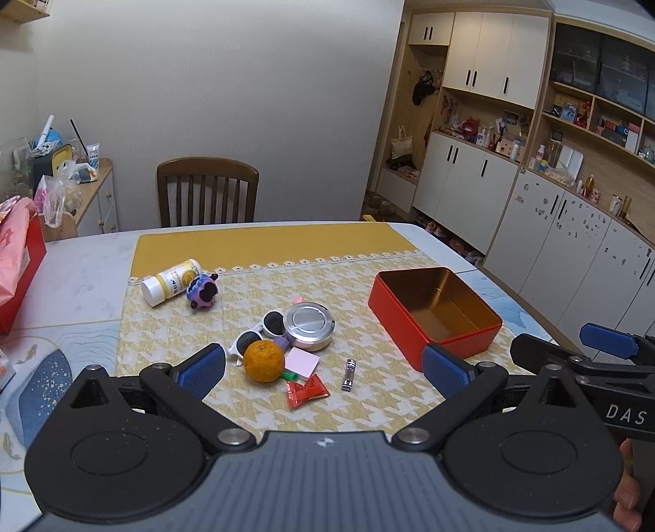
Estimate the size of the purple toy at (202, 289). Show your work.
True span ≈ 5.5 cm
Edges: (202, 273), (202, 308)
Apparent span = 308 − 273 = 35 px
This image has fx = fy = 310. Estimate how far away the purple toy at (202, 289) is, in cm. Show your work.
Depth = focal length × true span ÷ apparent span = 310 × 5.5 ÷ 35 = 48.7 cm
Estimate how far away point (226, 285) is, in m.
0.532
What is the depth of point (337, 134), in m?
1.410
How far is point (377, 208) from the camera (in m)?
3.113
